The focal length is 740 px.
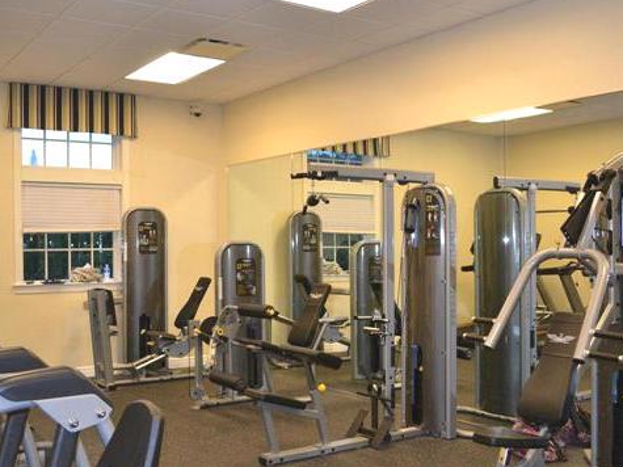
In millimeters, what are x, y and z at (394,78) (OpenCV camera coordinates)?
(663, -1247, 5924)

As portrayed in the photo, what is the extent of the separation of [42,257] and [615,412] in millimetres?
5665

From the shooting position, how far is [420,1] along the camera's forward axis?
189 inches

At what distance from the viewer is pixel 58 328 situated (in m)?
7.39

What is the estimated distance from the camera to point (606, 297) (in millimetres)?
3784

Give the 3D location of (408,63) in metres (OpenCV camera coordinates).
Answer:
(0.76, -1.33, 5.77)

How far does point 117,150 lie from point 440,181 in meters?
3.90

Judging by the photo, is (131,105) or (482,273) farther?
(131,105)

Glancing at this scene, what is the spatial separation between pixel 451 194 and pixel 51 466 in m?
3.48

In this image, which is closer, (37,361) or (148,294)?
(37,361)

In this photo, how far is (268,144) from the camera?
24.9 feet

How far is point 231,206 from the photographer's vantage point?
808 cm

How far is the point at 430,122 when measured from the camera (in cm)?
553

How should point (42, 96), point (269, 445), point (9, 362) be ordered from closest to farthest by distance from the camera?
point (9, 362), point (269, 445), point (42, 96)

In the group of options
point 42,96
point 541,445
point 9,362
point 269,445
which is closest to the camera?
point 9,362

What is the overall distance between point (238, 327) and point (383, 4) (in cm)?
264

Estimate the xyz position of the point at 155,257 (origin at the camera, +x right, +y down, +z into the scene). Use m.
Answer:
(-1.53, 0.24, 7.37)

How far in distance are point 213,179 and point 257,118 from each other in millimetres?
998

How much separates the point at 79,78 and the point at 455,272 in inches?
165

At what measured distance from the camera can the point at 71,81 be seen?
23.6 ft

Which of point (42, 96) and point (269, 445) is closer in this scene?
point (269, 445)

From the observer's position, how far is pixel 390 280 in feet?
16.0

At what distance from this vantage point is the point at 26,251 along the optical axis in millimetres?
7364
